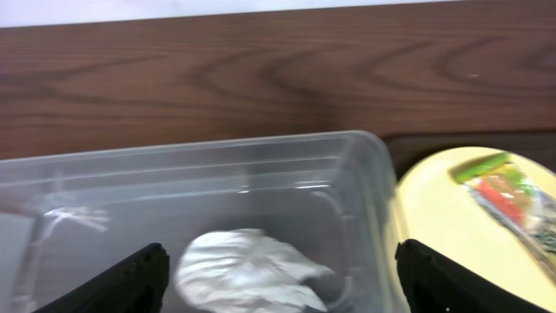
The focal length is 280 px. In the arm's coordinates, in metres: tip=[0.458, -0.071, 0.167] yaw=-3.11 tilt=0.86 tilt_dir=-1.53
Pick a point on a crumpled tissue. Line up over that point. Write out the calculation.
Crumpled tissue: at (248, 269)
Going straight down, the gripper lands at: (280, 268)
Gap right in the picture ≈ -0.025 m
Gap up in the picture ≈ -0.001 m
Picture right, in the arm's axes = (cos(yaw), sin(yaw)) = (cos(-3.11), sin(-3.11)) = (-1.000, -0.032)
Picture up, in the arm's axes = (-sin(yaw), cos(yaw)) = (0.032, -1.000)
Move = gap right × picture right + gap up × picture up = -0.025 × (-1.000, -0.032) + (-0.001) × (0.032, -1.000) = (0.025, 0.002) m
Target = tip + move = (0.458, -0.071) + (0.025, 0.002) = (0.483, -0.069) m
Length of the move = √(0.025² + 0.002²) = 0.025 m
Lined up before moving (within 0.02 m)? 0.025 ≥ 0.02, so no
